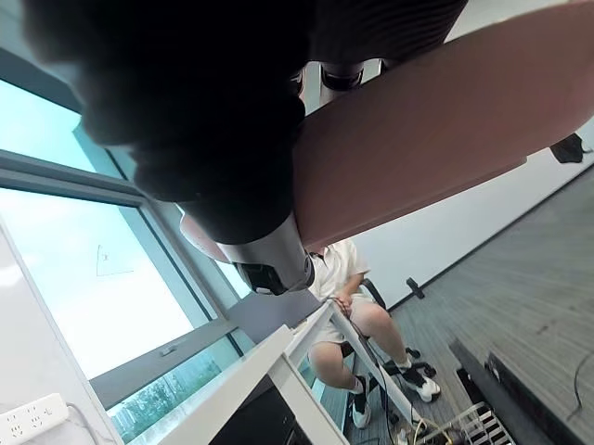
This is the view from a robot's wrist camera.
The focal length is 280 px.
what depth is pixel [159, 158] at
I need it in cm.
6.2 centimeters
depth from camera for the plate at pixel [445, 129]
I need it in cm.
8.1 centimeters
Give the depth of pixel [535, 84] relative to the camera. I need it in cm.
7.7 centimeters
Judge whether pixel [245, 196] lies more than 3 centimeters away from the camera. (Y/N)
Y
